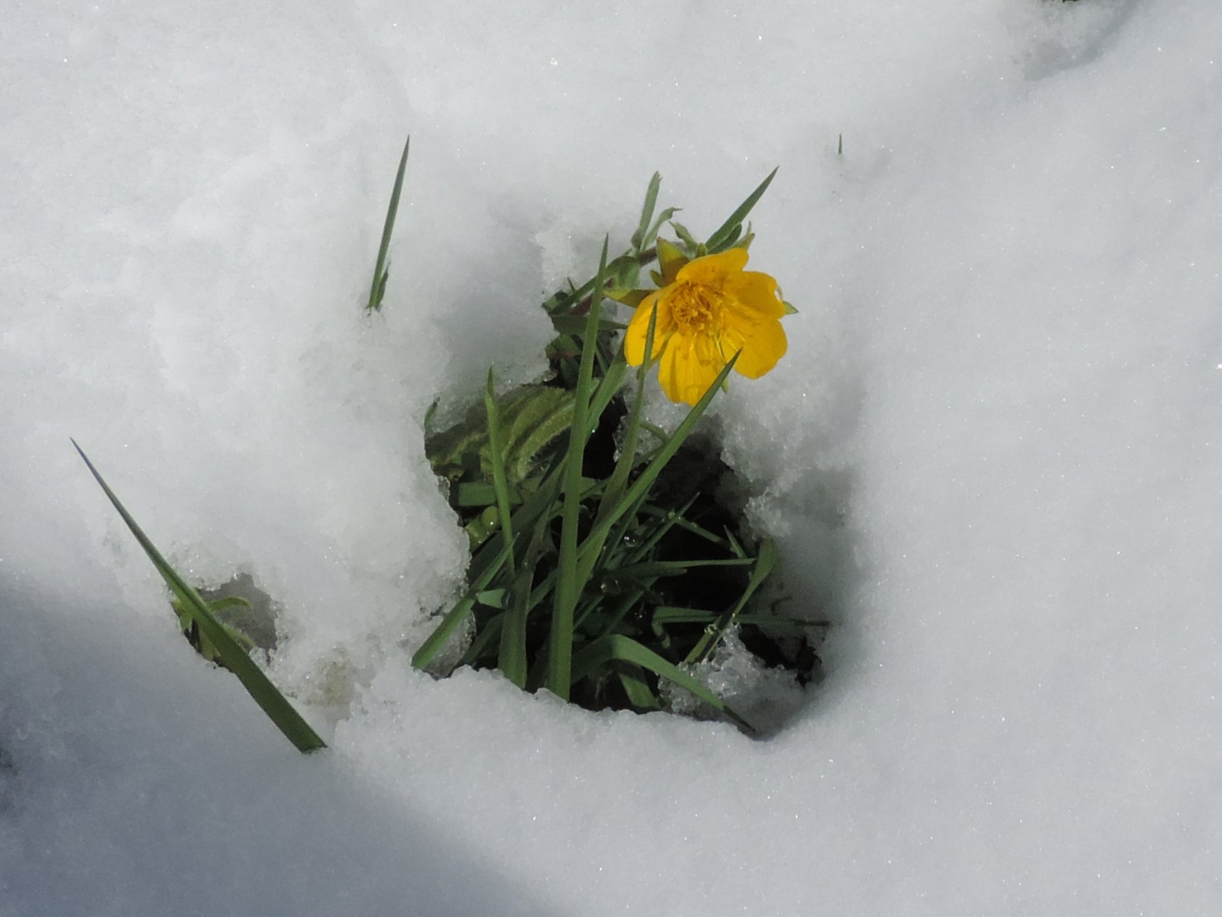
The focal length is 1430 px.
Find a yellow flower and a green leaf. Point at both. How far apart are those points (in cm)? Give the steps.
Yellow flower: pixel (709, 323), depth ≈ 24.1 cm
Green leaf: pixel (573, 498), depth ≈ 21.6 cm
Offset across the image ≈ 3.6 cm
Depth offset = 24.1 - 21.6 = 2.5 cm
Distance = √(offset across the image² + depth offset²) = √(3.6² + 2.5²) = 4.4 cm
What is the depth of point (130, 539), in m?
0.222
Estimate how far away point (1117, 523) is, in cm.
23.5
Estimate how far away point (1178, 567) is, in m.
0.234
